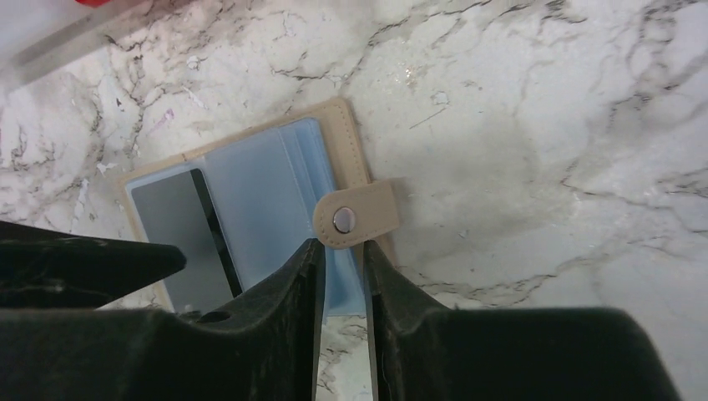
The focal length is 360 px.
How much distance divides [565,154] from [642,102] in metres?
0.030

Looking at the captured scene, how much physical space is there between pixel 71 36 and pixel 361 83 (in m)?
0.186

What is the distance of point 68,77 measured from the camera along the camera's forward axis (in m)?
0.221

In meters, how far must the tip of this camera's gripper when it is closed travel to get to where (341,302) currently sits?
0.043

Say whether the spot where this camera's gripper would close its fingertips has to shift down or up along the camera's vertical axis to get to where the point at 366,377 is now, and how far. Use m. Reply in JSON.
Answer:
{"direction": "down", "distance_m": 0.076}

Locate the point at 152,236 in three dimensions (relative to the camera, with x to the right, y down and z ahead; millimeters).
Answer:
(-120, 20, 212)

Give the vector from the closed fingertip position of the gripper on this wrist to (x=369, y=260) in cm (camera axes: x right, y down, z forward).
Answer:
(0.9, 0.0, -3.3)

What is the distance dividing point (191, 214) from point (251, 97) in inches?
2.87

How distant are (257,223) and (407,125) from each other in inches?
3.52

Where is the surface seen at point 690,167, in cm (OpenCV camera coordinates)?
(12.0, -1.3, 12.9)

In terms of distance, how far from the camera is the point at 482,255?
0.161 meters

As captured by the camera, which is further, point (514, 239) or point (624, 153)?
point (514, 239)

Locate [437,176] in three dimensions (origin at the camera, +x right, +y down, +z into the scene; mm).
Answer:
(36, -11, 160)

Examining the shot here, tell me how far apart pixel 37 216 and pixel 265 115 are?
0.213 meters

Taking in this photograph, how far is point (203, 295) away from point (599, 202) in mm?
202

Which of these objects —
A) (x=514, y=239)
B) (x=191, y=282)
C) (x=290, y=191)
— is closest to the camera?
(x=514, y=239)

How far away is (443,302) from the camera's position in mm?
172

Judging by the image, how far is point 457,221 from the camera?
0.161 m

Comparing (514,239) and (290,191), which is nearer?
(514,239)

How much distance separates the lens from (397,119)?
0.524ft

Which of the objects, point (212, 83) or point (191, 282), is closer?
point (212, 83)

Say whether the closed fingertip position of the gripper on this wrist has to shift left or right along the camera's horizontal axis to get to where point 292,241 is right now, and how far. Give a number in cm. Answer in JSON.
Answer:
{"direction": "left", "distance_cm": 2.6}

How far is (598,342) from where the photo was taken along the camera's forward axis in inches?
1.22

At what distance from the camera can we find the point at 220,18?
0.178 meters

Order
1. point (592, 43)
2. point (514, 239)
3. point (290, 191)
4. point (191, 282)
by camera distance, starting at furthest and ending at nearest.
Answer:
point (191, 282) > point (290, 191) > point (514, 239) > point (592, 43)

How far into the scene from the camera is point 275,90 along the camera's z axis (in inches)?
6.95

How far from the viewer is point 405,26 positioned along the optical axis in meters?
0.150
